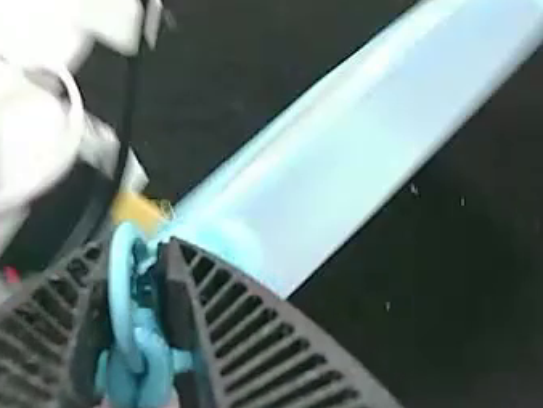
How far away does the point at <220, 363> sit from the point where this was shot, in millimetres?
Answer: 97
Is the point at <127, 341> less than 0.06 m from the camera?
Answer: No.
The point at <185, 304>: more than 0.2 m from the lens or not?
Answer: No.
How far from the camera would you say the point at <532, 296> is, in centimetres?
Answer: 29.4
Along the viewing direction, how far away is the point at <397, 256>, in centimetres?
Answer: 29.1
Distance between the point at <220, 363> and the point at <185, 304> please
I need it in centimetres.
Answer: 1.9
